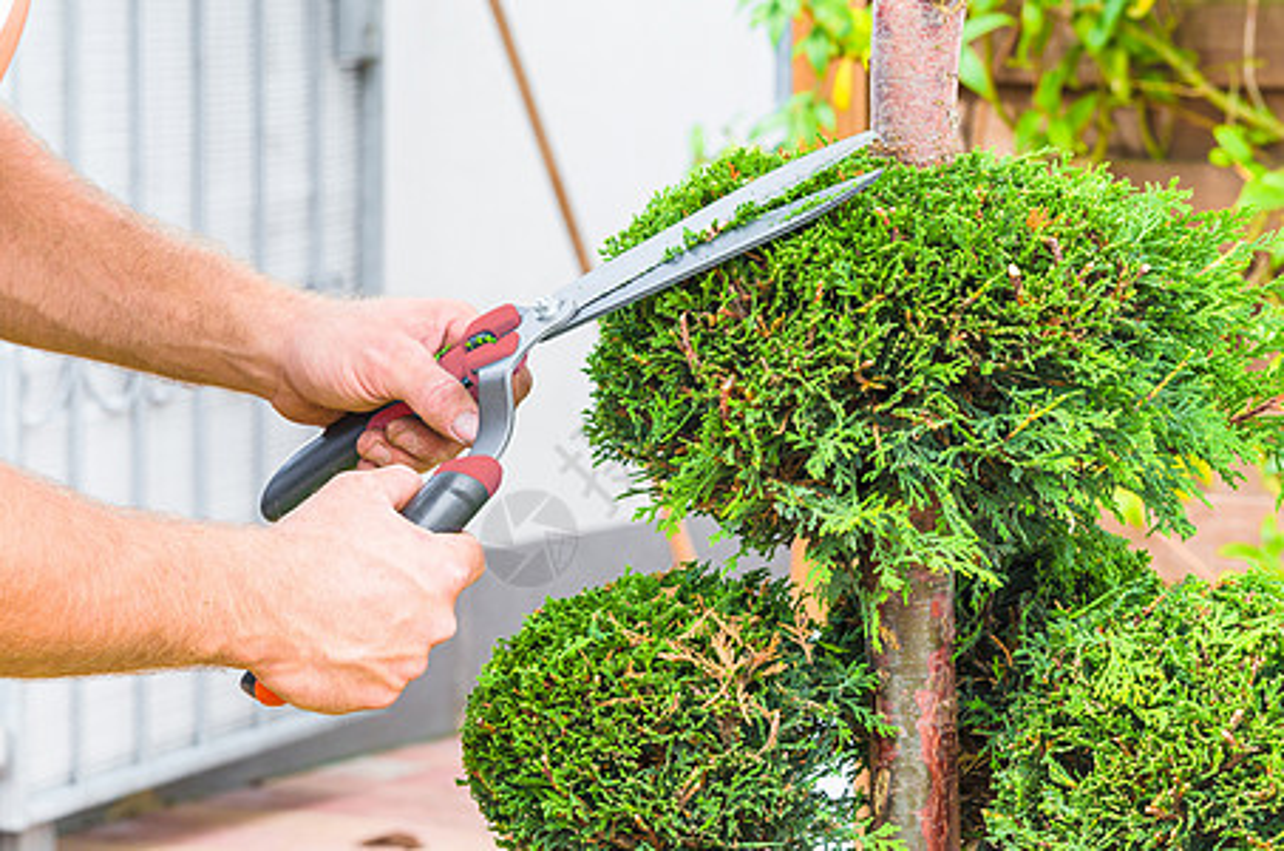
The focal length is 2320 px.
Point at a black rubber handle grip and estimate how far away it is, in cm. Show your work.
Location: (429, 514)
Edges: (250, 696), (491, 458)
Apparent span = sqrt((491 - 250)^2 + (696 - 458)^2) = 339 px
Actual span: about 19.9 cm
Distance from the camera = focal length * actual span / apparent span = 2320 * 19.9 / 339 = 136.2 cm
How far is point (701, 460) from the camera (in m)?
1.354
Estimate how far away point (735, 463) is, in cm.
135.1
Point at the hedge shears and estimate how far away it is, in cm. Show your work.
Location: (548, 321)
Edges: (242, 679), (871, 134)
Apparent span = sqrt((871 - 242)^2 + (679 - 134)^2) = 832 px
Actual span: about 50.3 cm
Distance from the camera = focal length * actual span / apparent span = 2320 * 50.3 / 832 = 140.3 cm
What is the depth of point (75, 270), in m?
1.625
